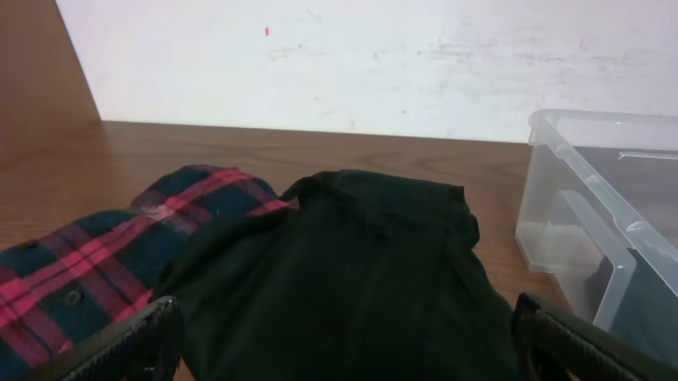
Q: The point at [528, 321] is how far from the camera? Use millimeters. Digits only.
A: 83
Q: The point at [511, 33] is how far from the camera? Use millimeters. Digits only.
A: 497
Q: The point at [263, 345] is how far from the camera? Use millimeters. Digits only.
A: 221
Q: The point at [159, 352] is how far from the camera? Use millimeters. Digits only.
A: 88
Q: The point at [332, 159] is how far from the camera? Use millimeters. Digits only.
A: 531
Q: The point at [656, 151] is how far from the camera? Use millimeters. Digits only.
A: 340
